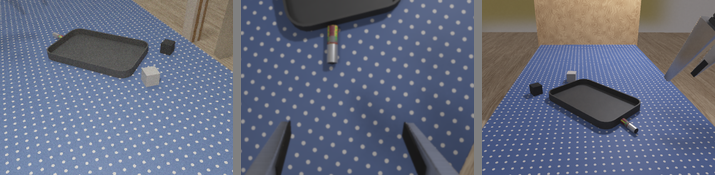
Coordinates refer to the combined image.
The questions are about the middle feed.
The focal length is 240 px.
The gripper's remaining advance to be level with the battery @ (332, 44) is 7 in.
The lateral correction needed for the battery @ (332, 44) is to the left.
